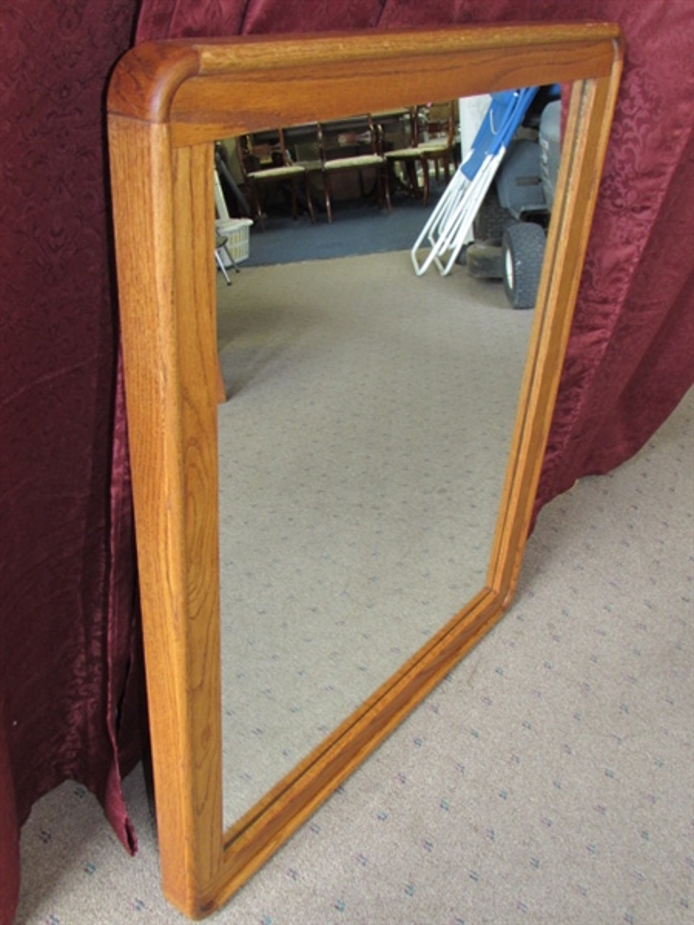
Question: camera to the wooden mirror frame distance pls
(Unit: metres)
Answer: 1.34

Question: Along whichever side is longest, how long is the wooden mirror frame? (Unit: metres)
Answer: 0.96

